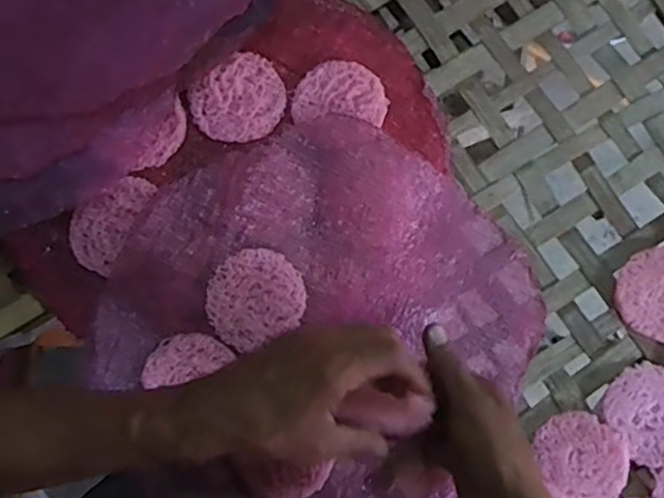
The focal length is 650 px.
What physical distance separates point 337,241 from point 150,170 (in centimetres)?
16.1

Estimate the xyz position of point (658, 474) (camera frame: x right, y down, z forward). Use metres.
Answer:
(0.263, 0.182, 0.520)

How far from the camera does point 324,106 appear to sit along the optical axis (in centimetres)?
54.7

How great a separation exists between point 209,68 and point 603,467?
0.454 m

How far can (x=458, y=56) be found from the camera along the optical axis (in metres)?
0.590

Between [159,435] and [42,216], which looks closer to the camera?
[159,435]

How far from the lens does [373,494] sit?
1.654 feet

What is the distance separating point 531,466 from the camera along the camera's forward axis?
406 millimetres

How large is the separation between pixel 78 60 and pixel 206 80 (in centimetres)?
10.8

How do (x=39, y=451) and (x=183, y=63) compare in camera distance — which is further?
(x=183, y=63)

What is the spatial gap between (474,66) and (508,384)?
0.930 feet

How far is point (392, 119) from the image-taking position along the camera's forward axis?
0.556 m

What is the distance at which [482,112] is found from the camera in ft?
1.894

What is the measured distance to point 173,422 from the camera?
0.380 m

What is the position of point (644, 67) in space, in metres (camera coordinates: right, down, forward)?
(0.283, -0.164, 0.586)

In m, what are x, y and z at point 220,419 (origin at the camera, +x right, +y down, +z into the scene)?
(-0.065, 0.100, 0.376)

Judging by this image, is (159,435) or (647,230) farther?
(647,230)

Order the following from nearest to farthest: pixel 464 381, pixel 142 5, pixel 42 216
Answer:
pixel 464 381 → pixel 42 216 → pixel 142 5

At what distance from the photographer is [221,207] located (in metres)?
0.516

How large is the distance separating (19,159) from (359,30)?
0.304 metres

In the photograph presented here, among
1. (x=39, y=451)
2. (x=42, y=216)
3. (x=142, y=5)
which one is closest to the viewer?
(x=39, y=451)

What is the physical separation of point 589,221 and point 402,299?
184 millimetres

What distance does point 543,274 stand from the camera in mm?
560
